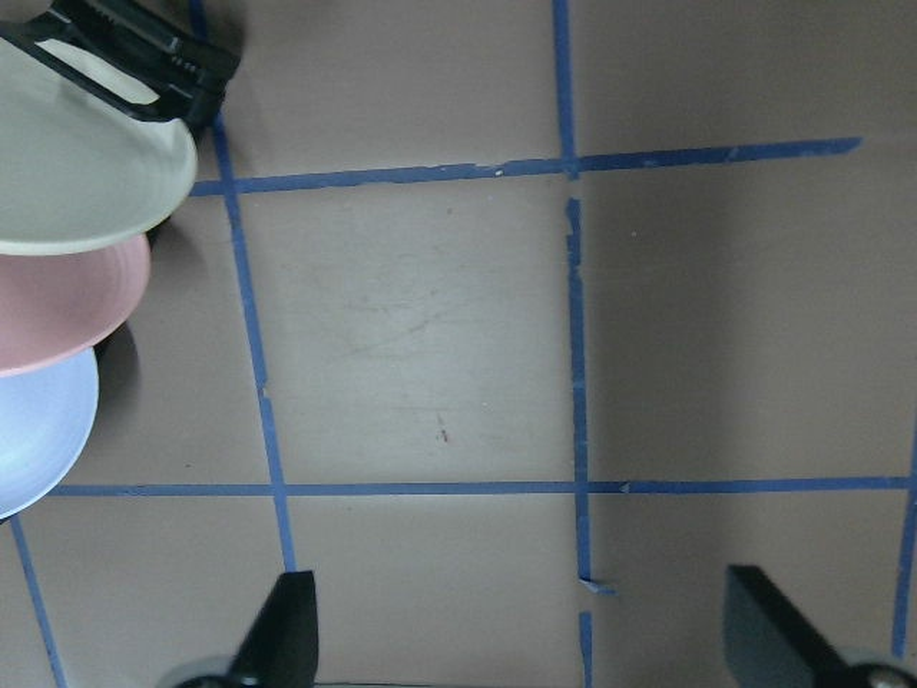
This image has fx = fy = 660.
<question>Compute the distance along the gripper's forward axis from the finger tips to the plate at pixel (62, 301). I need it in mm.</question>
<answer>265 mm</answer>
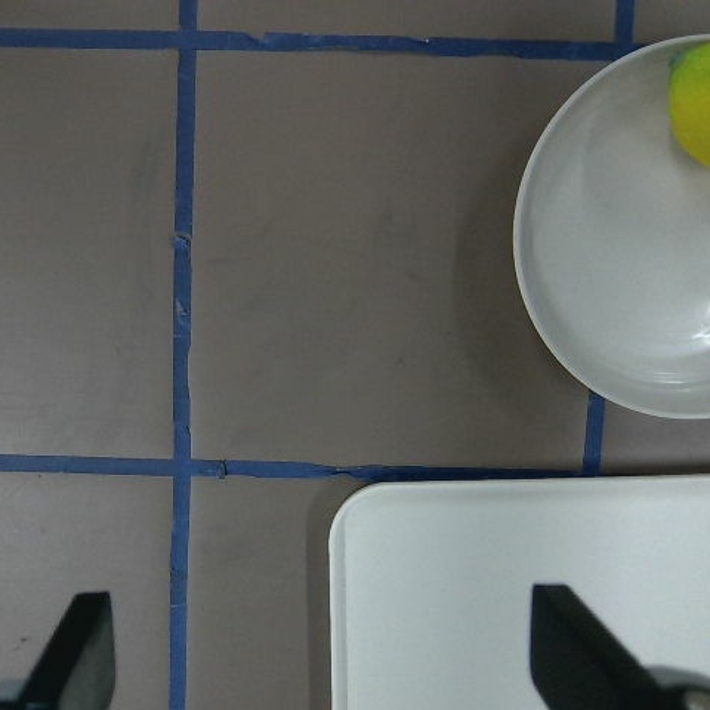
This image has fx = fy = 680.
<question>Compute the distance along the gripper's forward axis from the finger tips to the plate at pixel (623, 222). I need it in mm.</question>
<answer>232 mm</answer>
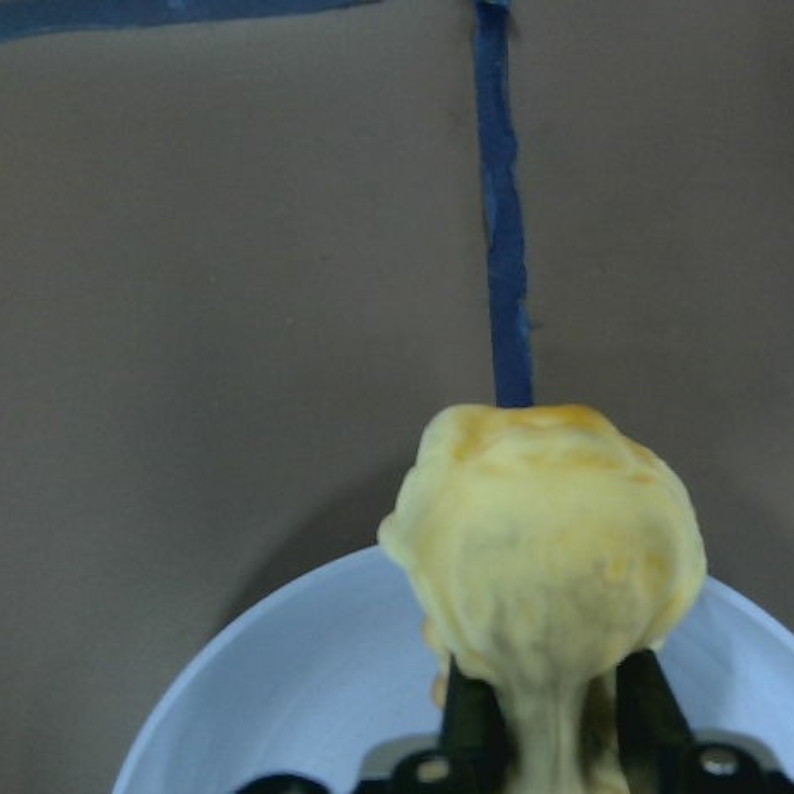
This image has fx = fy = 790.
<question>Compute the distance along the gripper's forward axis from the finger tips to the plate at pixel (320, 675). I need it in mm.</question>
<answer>43 mm</answer>
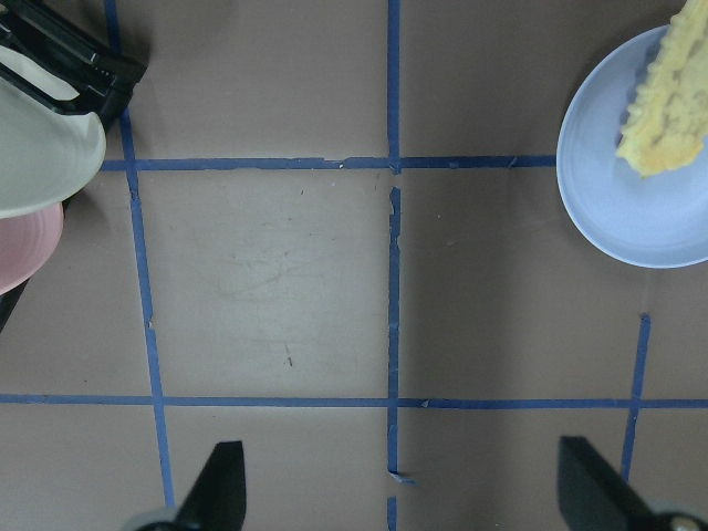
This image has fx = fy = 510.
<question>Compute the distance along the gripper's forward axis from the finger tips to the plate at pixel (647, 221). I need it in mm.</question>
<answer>311 mm</answer>
